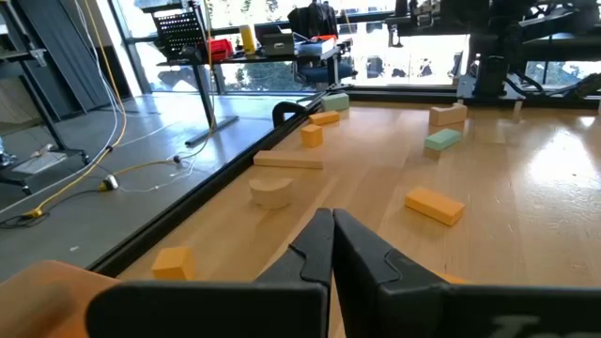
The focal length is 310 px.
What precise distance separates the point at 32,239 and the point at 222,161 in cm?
130.9

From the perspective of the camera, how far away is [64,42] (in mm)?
4245

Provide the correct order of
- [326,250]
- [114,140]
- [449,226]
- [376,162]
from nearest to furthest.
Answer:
[326,250]
[449,226]
[376,162]
[114,140]

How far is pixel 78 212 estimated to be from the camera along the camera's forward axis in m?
2.058

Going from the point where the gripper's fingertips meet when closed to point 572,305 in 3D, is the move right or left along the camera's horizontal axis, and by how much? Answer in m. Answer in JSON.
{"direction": "right", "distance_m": 0.021}

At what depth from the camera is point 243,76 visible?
167.65 inches

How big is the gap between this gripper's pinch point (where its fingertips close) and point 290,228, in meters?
0.261

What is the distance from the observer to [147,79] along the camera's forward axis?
16.060 ft

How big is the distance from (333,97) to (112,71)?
5169 millimetres

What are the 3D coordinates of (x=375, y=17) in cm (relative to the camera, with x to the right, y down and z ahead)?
(76.4, -163.8, 319.6)

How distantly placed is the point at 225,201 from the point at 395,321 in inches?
15.85

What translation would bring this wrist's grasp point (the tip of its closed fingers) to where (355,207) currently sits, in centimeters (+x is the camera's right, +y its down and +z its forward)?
(5.7, 2.7, 27.8)

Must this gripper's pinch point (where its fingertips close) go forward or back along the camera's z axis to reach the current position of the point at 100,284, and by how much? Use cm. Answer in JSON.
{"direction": "forward", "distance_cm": 12.8}

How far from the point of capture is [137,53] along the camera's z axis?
4.732 metres

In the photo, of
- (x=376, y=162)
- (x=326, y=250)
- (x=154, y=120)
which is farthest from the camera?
(x=154, y=120)

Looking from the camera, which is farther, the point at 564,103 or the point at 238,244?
the point at 564,103

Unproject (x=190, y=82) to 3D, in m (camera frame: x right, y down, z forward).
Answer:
(-1.730, -1.381, 4.645)

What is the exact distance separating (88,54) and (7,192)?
9.518 feet

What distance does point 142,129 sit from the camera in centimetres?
360.1

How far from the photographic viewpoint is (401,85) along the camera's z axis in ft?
2.588

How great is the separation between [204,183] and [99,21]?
538.8 cm

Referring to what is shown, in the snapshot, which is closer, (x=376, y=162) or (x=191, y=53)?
(x=376, y=162)

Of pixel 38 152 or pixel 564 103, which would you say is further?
pixel 38 152

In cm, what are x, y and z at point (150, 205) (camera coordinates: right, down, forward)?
(-102.9, 22.3, 204.5)

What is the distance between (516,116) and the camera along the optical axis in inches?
23.33

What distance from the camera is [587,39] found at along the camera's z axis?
84.4 centimetres

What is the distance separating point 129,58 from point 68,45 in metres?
0.766
